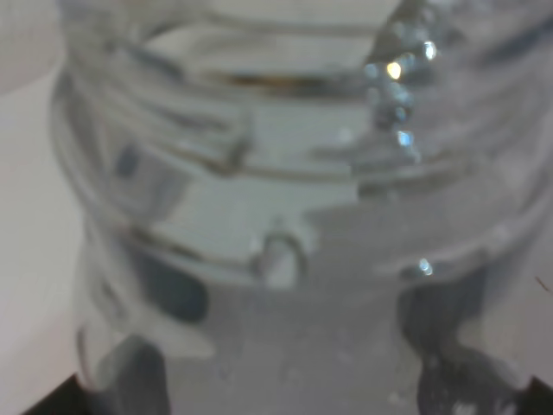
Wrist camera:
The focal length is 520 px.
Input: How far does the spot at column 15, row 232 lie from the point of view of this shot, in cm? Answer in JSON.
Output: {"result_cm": 31.5}
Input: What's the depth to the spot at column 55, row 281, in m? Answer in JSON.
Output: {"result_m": 0.376}
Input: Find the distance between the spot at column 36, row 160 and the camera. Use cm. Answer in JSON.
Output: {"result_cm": 28.4}
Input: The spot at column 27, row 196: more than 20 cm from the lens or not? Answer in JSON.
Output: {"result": true}
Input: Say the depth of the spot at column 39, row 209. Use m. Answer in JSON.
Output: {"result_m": 0.313}
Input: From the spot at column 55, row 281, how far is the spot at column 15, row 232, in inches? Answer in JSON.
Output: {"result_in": 2.8}
